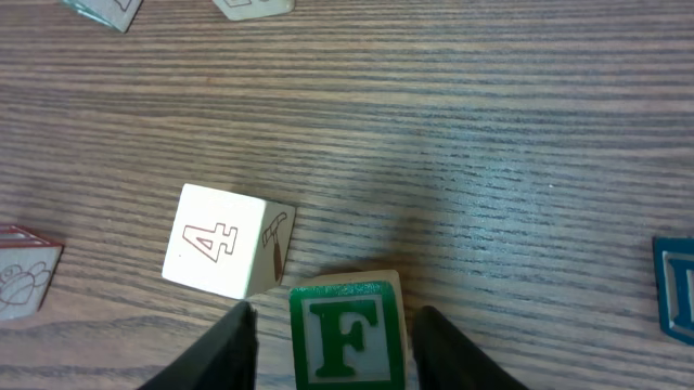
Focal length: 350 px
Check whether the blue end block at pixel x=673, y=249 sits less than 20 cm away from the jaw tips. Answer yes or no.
Yes
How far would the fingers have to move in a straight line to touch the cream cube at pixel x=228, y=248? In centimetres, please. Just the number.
4.0
